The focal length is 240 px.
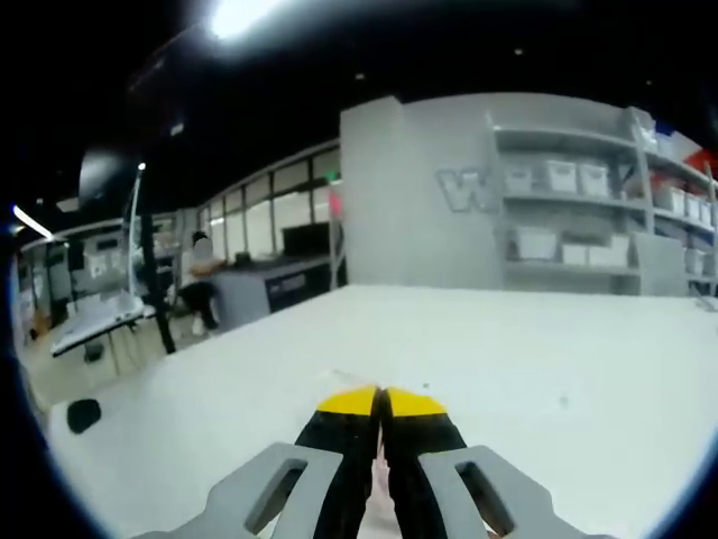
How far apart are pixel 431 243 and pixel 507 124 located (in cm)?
162.0

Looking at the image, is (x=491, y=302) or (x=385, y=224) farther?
(x=385, y=224)

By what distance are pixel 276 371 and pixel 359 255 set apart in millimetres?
2306

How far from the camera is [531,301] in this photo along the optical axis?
0.632 meters

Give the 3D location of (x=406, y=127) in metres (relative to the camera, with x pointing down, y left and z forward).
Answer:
(-1.689, -0.358, 2.258)

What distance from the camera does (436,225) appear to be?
7.763 feet

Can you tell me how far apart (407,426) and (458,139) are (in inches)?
105.28

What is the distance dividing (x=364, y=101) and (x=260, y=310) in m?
2.572

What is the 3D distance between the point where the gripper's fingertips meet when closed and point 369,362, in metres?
0.286

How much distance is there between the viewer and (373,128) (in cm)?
230.4

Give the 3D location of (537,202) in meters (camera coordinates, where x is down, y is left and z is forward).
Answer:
(-0.740, -1.602, 1.843)

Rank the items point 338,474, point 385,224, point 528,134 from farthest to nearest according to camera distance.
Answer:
point 385,224, point 528,134, point 338,474

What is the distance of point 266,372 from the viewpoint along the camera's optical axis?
0.359 meters

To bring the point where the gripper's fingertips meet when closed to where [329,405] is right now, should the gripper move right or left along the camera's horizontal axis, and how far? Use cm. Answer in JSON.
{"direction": "left", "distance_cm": 3.0}

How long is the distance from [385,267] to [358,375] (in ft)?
7.302

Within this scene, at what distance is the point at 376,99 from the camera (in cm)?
220.4

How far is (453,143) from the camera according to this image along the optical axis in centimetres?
212.2

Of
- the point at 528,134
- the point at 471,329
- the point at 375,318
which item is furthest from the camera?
the point at 528,134

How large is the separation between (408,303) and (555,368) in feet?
1.615

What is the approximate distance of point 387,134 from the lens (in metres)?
2.266

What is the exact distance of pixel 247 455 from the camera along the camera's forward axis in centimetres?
17.6

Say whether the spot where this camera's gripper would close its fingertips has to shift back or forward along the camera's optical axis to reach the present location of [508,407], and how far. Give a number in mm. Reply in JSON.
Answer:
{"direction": "forward", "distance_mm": 106}

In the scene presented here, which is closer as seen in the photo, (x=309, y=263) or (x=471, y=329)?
(x=471, y=329)

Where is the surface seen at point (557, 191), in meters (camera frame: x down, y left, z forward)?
(-0.658, -1.383, 1.318)

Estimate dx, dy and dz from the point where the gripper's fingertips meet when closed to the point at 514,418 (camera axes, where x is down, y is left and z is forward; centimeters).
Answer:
(11.3, -15.6, 8.4)

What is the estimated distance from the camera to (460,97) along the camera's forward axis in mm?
1947

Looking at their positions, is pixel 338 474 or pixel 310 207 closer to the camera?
pixel 338 474
